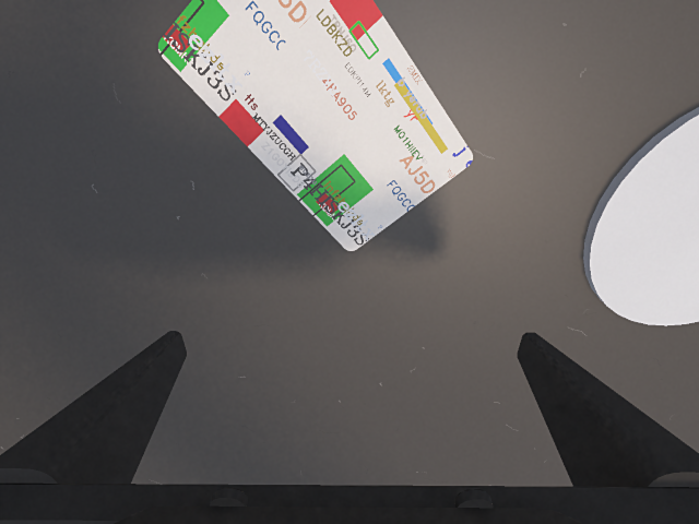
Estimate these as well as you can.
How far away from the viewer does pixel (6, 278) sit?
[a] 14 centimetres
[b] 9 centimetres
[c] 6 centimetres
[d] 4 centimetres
a

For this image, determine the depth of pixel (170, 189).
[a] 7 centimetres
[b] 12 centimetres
b

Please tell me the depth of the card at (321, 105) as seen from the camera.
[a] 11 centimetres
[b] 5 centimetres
a

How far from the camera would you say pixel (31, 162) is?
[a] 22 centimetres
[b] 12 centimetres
b

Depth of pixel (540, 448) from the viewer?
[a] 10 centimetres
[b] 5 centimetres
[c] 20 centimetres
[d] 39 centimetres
c

